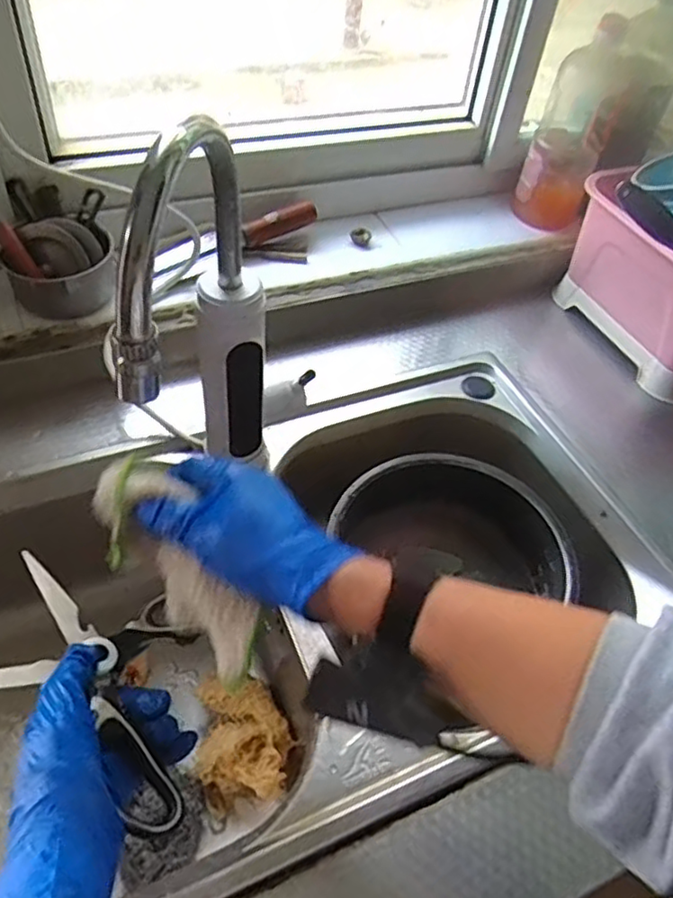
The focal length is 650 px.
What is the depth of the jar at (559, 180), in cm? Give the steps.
Opposite edges: (568, 131), (537, 229)
Physical size ~ 13.7 cm
Size in pixels = sqrt((568 - 537)**2 + (229 - 131)**2) = 103 px
Distance from the camera = focal length * physical size / size in pixels = 650 * 13.7 / 103 = 86.5 cm
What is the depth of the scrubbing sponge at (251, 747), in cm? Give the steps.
Opposite edges: (218, 680), (218, 817)
Physical size ~ 13.3 cm
Size in pixels = 817 - 680 = 137 px
Distance from the camera = focal length * physical size / size in pixels = 650 * 13.3 / 137 = 63.1 cm
